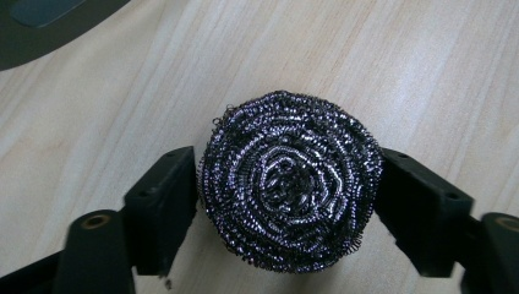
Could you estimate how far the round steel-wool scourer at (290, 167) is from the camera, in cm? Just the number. 7.7
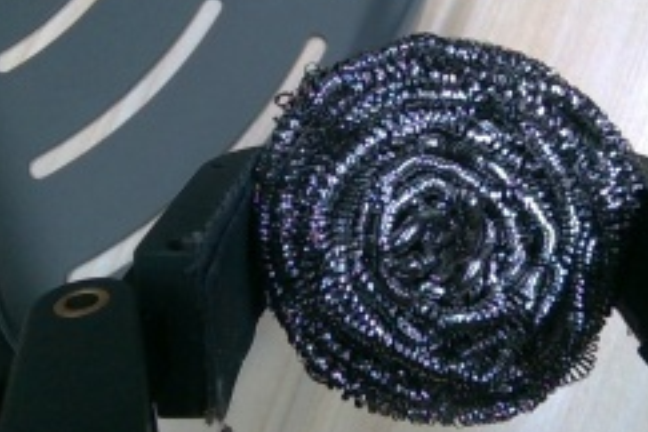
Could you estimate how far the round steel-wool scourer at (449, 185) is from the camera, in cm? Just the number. 8.0
